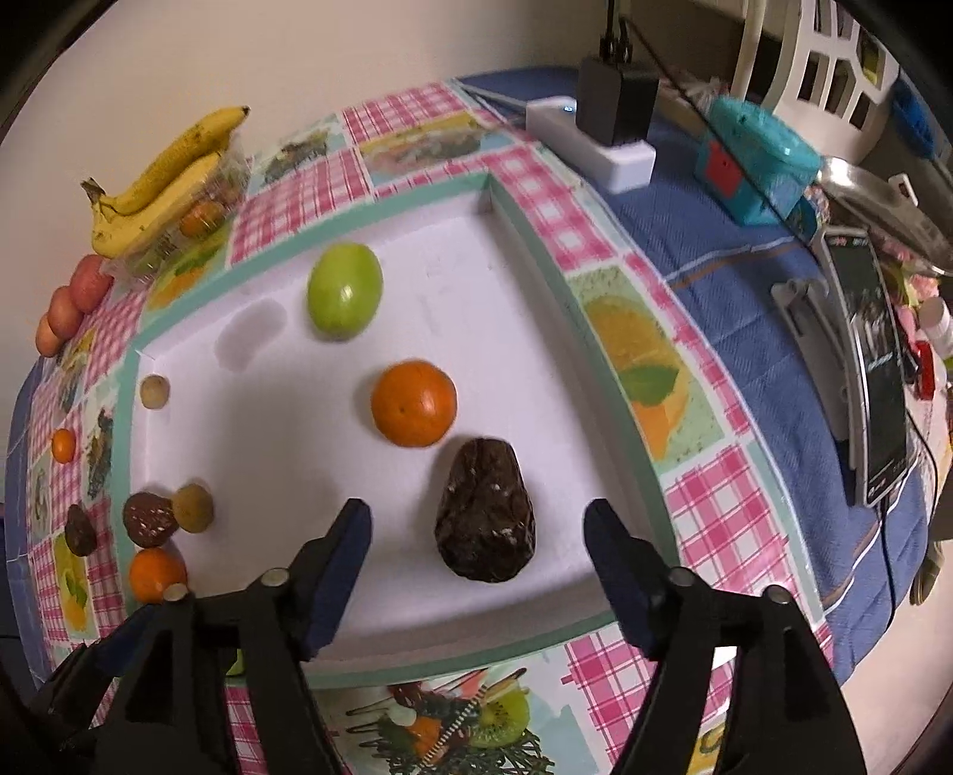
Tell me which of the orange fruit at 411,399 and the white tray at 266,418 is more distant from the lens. My answer is the white tray.
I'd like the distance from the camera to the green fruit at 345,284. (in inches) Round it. That's 6 inches.
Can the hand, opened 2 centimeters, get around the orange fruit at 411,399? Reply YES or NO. NO.
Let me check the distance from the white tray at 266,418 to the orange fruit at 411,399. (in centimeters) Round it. 10 centimeters
